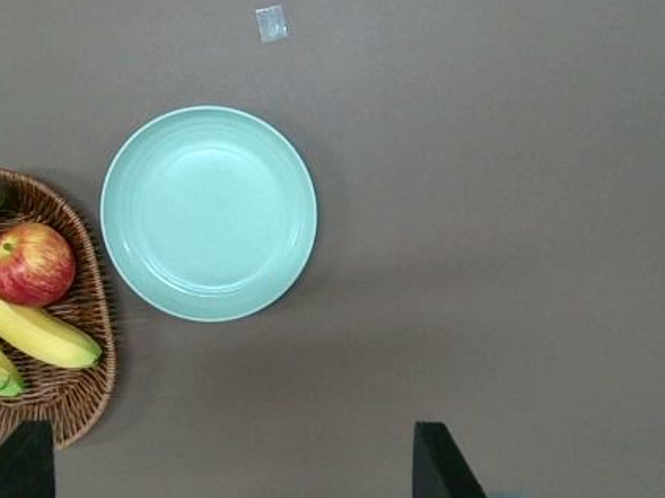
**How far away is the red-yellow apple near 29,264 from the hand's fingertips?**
405 mm

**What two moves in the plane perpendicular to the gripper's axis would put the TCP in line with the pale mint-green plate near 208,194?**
Left: 51 mm, up: 37 mm

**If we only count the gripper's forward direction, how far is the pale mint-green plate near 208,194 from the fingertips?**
408 mm

